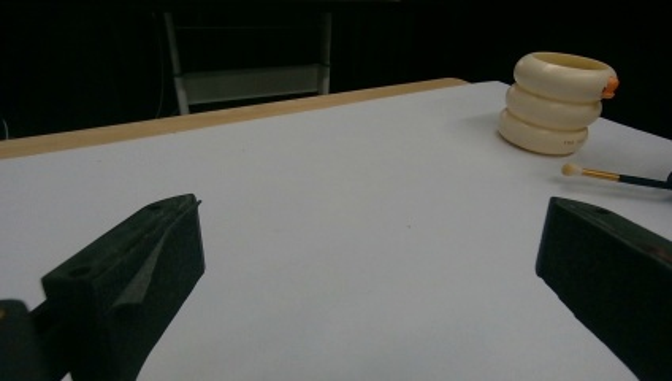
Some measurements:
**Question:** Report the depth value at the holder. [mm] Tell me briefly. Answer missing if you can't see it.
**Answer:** Close to 377 millimeters.

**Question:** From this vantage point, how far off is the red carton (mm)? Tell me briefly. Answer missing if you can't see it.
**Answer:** missing

